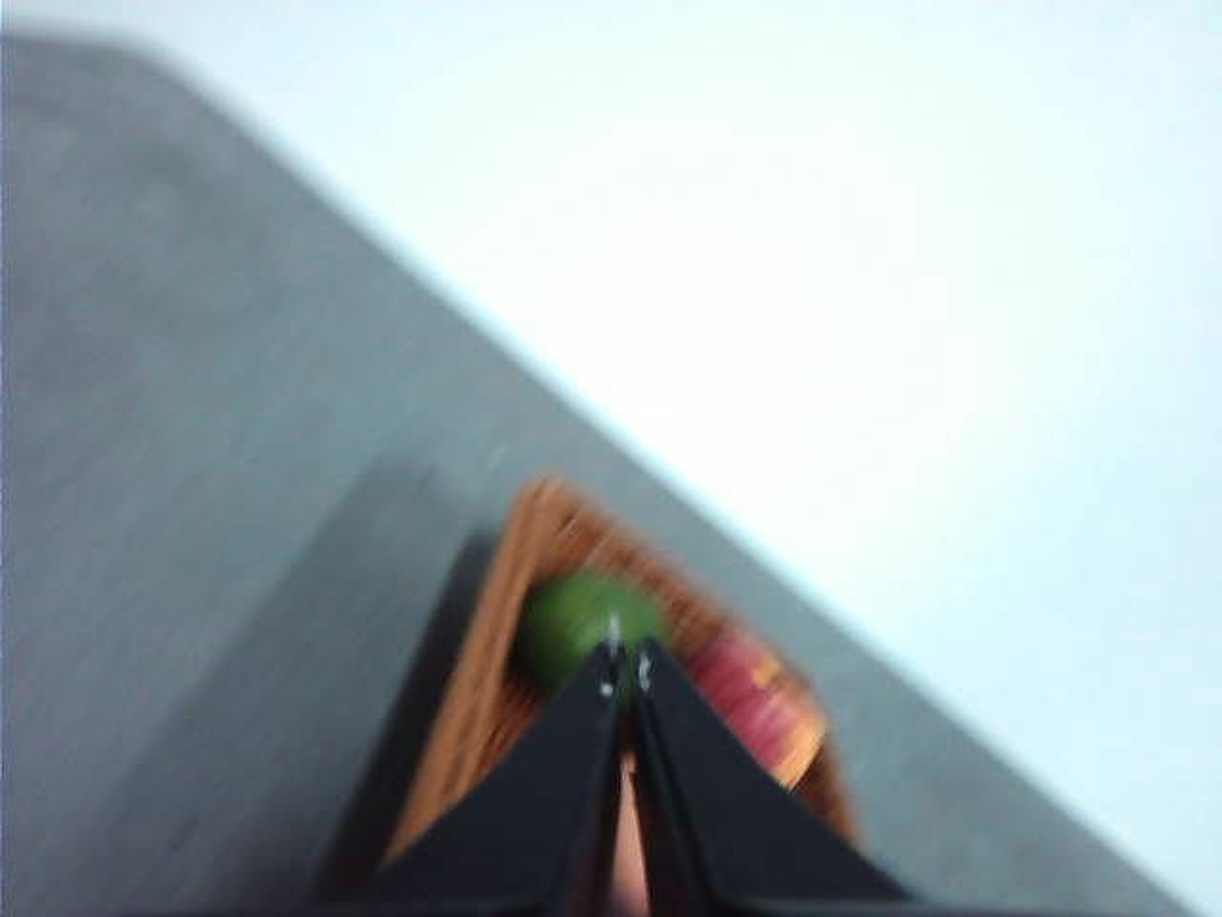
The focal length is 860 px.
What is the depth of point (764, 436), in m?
0.763
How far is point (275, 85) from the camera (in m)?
0.670
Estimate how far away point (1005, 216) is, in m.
0.683
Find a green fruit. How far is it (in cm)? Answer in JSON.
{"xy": [569, 612], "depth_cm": 35.1}
